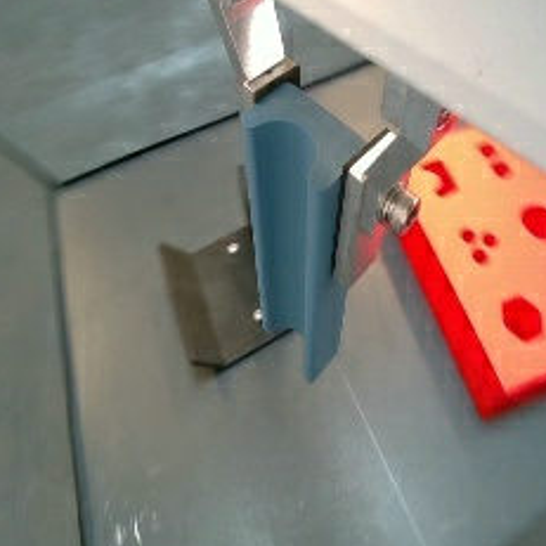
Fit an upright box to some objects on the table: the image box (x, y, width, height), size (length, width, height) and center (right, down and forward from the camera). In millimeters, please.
- black metal bracket: [161, 227, 125, 142], [116, 99, 35], [-53, 19, 389] mm

